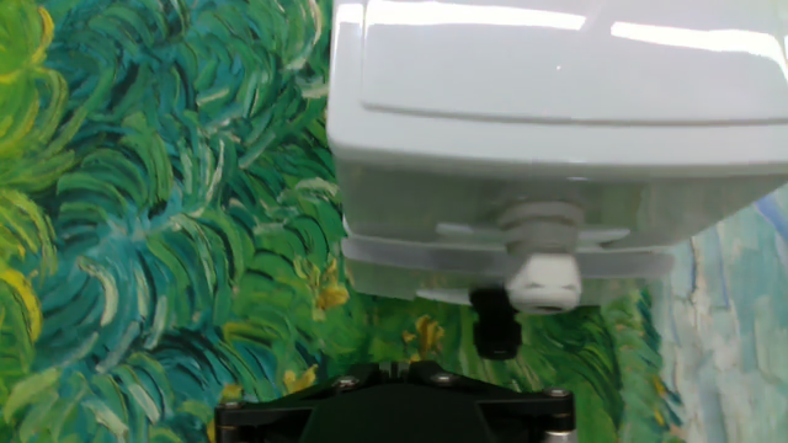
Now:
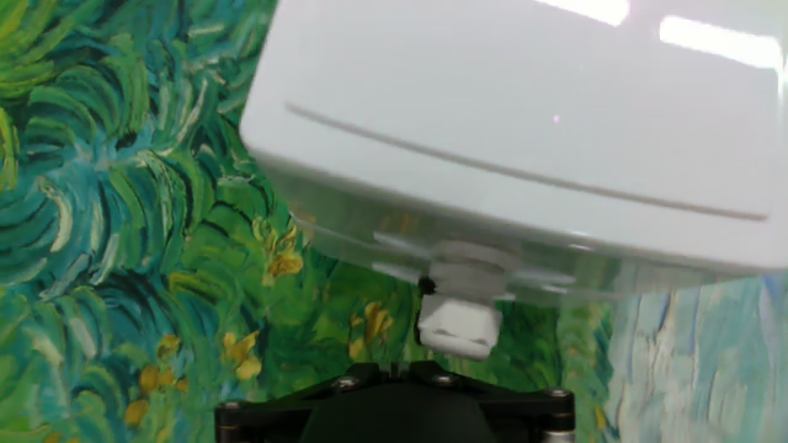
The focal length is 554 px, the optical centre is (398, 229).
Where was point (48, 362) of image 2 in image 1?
[113, 433]
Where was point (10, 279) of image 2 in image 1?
[64, 359]
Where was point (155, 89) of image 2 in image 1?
[176, 157]
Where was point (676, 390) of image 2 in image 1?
[722, 345]
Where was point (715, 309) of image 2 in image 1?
[738, 262]
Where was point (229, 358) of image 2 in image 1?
hidden
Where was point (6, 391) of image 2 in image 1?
out of view
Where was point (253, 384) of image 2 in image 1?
hidden
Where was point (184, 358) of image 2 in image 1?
hidden
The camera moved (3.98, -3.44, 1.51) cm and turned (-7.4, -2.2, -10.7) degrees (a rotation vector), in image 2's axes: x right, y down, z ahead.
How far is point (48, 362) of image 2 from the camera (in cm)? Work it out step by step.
In image 1: (113, 433)
Lens distortion: small
Without the rotation = (113, 433) rotated by (7.4, 2.2, 10.7) degrees = (123, 302)
Disparity in x = 123 - 48 = 75 px
Pixels from centre = 123 - 398 = -275 px
Depth = (focal length · move right - pixels from centre · move ahead) / disparity = (554 · 3.98 - (-275) · 1.51) / 75 = (2204.92 - (-415.25)) / 75 = 2620.17 / 75 = 34.9 cm
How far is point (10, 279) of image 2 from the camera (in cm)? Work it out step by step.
In image 1: (64, 359)
Lens distortion: small
Without the rotation = (64, 359) rotated by (7.4, 2.2, 10.7) degrees = (86, 224)
Disparity in x = 86 - 10 = 76 px
Pixels from centre = 86 - 398 = -312 px
Depth = (focal length · move right - pixels from centre · move ahead) / disparity = (554 · 3.98 - (-312) · 1.51) / 76 = (2204.92 - (-471.12)) / 76 = 2676.04 / 76 = 35.2 cm
